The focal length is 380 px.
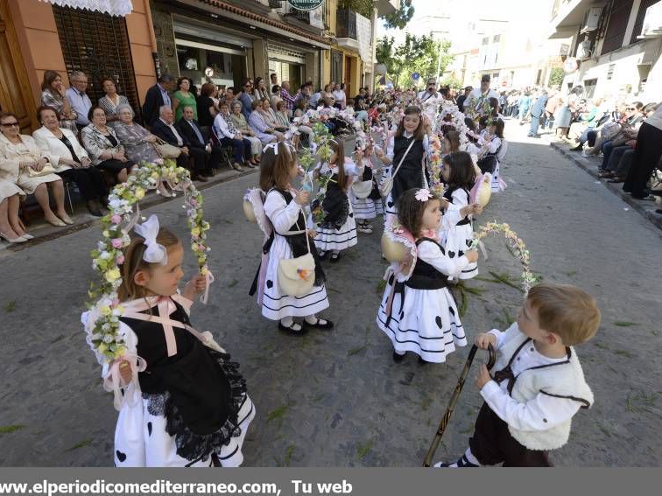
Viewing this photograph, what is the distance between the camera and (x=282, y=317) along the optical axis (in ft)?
10.8

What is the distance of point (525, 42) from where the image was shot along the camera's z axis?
4952 cm

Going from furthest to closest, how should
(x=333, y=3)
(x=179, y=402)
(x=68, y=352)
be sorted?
(x=333, y=3), (x=68, y=352), (x=179, y=402)

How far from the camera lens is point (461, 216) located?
382 centimetres

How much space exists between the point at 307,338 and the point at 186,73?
439 inches

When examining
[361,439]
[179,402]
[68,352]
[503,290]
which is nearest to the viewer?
[179,402]

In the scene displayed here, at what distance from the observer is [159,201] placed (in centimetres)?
703

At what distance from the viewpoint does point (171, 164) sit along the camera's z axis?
201 cm

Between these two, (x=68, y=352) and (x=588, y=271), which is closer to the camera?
(x=68, y=352)

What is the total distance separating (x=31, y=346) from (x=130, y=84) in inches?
287

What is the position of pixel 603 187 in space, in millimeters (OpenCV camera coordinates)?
(6543, -1451, 9190)

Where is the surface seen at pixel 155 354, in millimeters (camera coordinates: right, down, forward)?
(-827, 503, 1761)

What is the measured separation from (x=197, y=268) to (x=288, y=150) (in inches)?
95.5

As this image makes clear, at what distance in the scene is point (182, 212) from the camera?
6.60 meters

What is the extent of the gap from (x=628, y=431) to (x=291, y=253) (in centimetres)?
266

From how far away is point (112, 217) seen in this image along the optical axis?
61.2 inches

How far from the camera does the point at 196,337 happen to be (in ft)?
6.42

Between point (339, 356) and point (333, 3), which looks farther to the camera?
point (333, 3)

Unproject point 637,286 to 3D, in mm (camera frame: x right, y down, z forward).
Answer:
(3596, 452, 4496)

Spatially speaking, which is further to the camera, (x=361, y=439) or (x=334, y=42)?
(x=334, y=42)

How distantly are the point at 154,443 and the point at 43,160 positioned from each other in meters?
5.35

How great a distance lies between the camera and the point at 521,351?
5.96 feet

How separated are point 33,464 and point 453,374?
2855 mm
